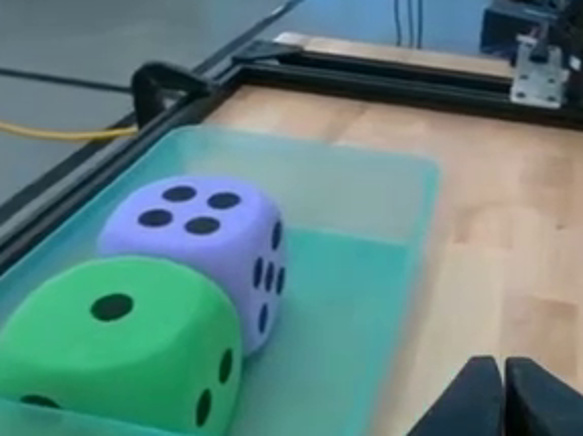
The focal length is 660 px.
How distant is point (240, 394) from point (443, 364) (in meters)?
0.111

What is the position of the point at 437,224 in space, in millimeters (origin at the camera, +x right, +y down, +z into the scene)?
(108, 4, 481)

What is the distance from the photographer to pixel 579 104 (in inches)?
24.40

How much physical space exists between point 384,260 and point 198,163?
0.149 metres

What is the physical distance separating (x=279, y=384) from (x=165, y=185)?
123 millimetres

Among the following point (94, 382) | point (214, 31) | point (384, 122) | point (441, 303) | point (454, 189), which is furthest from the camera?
point (214, 31)

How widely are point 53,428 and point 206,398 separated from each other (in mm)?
58

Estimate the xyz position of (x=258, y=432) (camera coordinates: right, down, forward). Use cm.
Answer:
(-1.5, 10.6, 32.9)

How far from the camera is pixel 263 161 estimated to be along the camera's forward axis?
1.589 ft

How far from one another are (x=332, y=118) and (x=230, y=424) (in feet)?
1.226

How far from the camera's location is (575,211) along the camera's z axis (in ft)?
1.608

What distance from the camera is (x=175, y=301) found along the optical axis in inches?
11.63

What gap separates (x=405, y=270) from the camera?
419 mm

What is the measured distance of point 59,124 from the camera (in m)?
2.608

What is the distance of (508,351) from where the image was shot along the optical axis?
1.193 feet

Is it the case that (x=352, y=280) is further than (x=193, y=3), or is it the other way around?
(x=193, y=3)

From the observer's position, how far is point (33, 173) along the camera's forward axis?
2.298m

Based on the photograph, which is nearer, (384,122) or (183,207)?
(183,207)

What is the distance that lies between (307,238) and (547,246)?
17.3 cm

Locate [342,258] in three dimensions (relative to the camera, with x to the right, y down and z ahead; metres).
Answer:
(0.035, 0.028, 0.451)

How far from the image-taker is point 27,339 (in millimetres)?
282

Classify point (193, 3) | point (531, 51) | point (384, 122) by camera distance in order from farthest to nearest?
1. point (193, 3)
2. point (531, 51)
3. point (384, 122)
